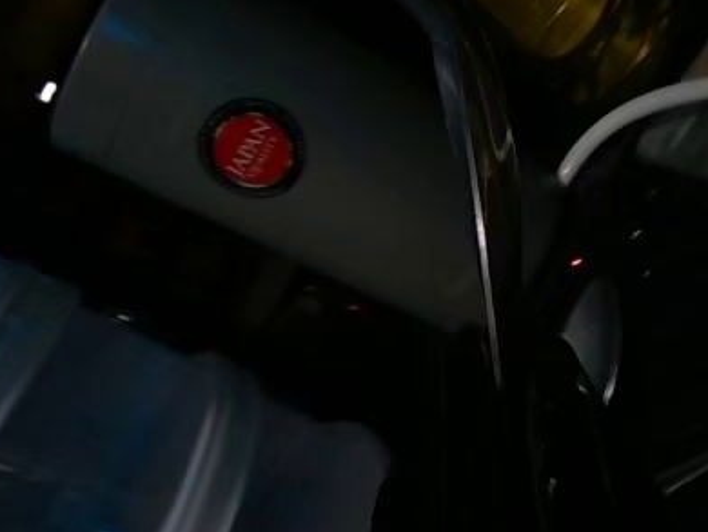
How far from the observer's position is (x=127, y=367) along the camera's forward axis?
0.424 m

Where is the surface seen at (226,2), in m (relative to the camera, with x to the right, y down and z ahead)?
(-0.055, -0.113, 0.318)

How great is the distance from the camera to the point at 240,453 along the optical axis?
311mm

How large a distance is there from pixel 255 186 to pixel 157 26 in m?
0.079

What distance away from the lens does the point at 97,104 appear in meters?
0.324

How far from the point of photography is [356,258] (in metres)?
0.367

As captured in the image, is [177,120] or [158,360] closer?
[177,120]

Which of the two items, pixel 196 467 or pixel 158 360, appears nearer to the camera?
pixel 196 467

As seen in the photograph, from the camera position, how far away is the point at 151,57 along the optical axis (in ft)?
1.031

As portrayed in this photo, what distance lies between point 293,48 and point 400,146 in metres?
0.065

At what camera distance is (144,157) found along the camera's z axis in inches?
13.35

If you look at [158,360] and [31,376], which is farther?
[158,360]

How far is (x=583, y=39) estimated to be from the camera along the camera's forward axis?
39.9cm

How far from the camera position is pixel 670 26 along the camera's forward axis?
391mm

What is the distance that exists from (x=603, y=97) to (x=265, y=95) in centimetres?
20.2

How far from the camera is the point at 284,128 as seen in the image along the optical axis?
32.8cm

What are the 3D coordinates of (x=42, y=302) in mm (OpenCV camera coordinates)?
(-127, 15, 314)

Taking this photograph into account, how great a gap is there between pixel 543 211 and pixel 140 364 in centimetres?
23.8

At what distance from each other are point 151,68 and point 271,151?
60mm

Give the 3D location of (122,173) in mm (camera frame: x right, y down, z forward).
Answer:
(-107, -43, 353)

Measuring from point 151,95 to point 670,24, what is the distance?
0.279 meters
